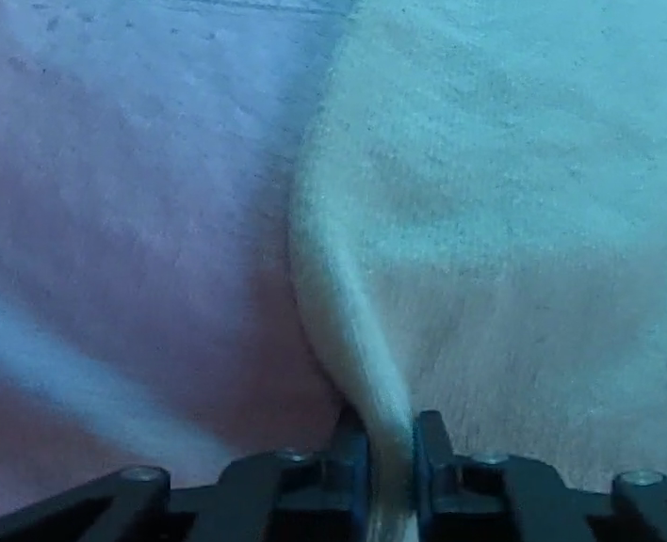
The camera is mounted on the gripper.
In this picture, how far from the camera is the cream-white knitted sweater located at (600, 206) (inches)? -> about 7.6 inches
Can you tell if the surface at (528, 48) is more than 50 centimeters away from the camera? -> no
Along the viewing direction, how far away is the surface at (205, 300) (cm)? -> about 14.8 centimeters
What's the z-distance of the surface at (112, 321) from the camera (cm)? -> about 14.2 centimeters
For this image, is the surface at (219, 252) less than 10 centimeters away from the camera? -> no
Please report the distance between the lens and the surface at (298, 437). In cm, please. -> about 14.2 centimeters
